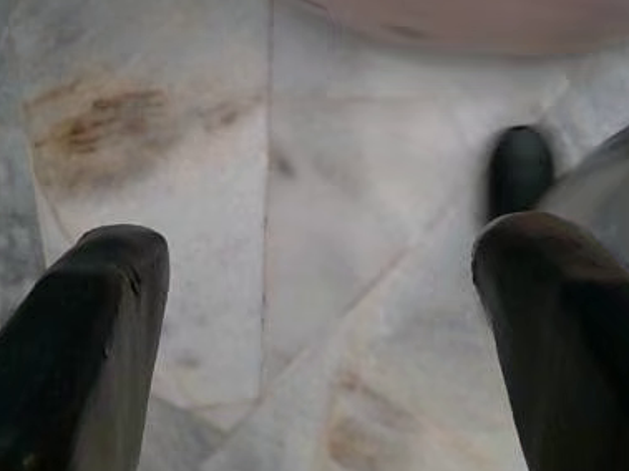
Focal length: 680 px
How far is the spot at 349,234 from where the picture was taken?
About 65.4 centimeters from the camera.
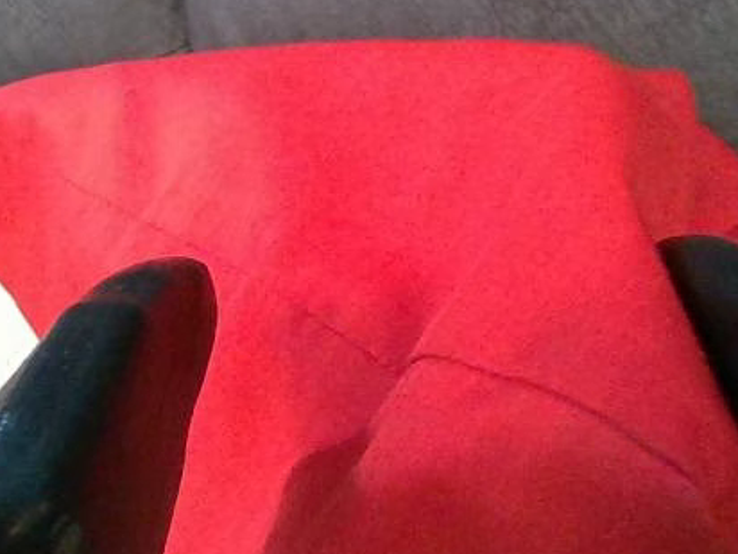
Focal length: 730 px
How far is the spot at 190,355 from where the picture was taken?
About 9.0 centimeters from the camera.
